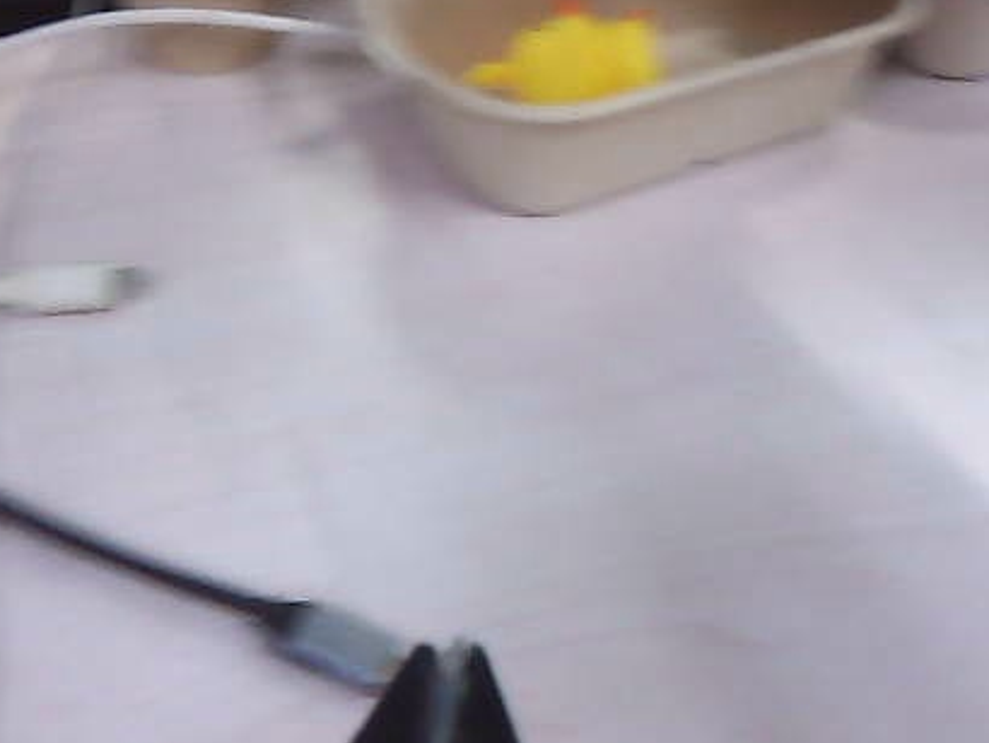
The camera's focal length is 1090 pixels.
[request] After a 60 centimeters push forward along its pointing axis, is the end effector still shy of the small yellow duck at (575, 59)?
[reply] no
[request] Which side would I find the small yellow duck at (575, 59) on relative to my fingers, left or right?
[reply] right
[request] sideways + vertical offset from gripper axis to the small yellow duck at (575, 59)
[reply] right: 1.1 centimeters; down: 4.2 centimeters
